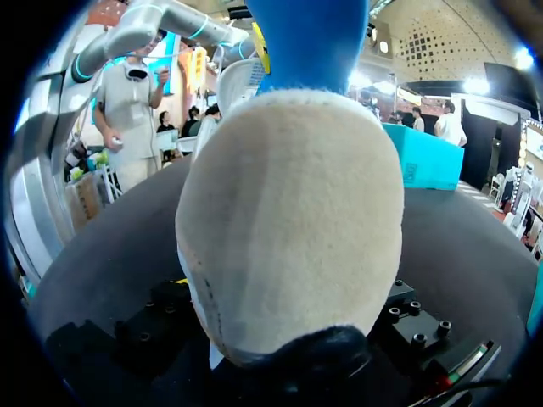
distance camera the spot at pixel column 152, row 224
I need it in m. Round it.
0.20
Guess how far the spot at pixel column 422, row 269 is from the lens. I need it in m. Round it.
0.13
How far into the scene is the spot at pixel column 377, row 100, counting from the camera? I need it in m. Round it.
3.86
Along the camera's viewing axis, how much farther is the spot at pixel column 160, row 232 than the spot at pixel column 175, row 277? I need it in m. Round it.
0.06
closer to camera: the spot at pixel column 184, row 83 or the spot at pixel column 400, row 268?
spot at pixel column 400, row 268
